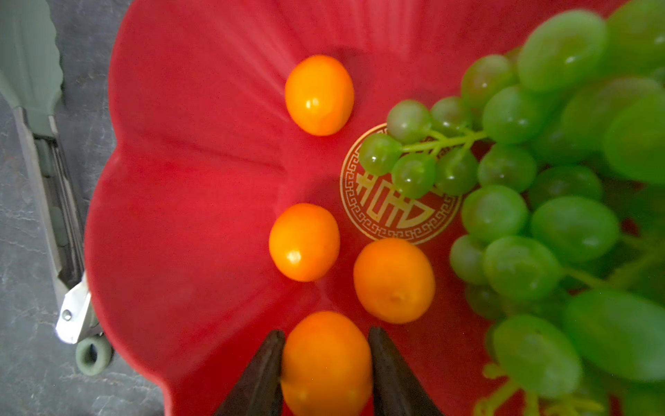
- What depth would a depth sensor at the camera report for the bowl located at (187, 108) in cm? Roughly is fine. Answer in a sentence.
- By my estimate, the bowl located at (187, 108) is 11 centimetres from the camera.
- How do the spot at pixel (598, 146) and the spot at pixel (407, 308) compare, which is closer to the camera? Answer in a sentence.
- Of the spot at pixel (407, 308) and the spot at pixel (598, 146), the one nearer the lens is the spot at pixel (598, 146).
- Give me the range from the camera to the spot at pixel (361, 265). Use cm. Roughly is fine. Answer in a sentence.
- The spot at pixel (361, 265) lies at roughly 10 centimetres from the camera.
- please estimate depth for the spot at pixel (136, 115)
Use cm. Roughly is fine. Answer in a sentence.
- The distance between the lens and the spot at pixel (136, 115) is 10 centimetres.
